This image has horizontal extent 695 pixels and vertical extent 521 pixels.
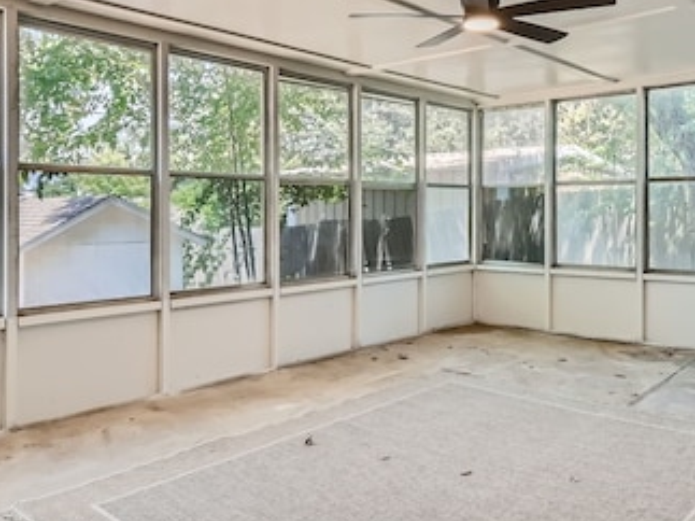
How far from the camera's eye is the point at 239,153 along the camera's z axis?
5439 mm

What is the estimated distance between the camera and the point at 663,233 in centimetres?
633

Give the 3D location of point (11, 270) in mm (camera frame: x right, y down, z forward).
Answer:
(-2041, 45, 4250)

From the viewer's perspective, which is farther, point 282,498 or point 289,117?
point 289,117

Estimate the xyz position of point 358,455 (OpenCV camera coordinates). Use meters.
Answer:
(0.07, 1.07, 3.76)

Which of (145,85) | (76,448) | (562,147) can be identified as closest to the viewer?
(76,448)

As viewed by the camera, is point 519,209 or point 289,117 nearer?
point 289,117

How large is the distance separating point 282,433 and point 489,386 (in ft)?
5.76

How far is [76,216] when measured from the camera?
15.0 ft

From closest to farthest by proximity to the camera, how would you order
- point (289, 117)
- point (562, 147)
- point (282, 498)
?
point (282, 498), point (289, 117), point (562, 147)

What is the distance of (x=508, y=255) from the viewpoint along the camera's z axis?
24.9 ft

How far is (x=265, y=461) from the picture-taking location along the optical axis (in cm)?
369

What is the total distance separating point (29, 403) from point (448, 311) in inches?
176

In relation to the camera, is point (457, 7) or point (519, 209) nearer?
point (457, 7)

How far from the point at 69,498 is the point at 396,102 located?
16.0ft

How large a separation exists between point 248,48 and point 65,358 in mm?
2660

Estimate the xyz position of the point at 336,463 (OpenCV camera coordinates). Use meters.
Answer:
(-0.04, 1.08, 3.64)

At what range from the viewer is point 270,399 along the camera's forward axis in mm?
4905

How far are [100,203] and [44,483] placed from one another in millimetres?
1913

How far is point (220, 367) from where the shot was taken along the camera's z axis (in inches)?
212

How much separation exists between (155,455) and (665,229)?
5.08 metres

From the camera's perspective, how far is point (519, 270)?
743 centimetres

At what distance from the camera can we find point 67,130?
4469 millimetres
